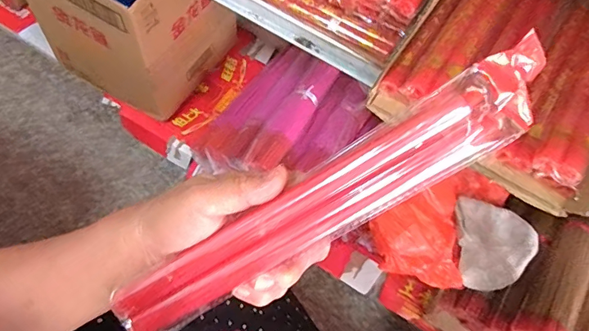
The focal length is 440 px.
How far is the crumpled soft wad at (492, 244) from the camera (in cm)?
83.8
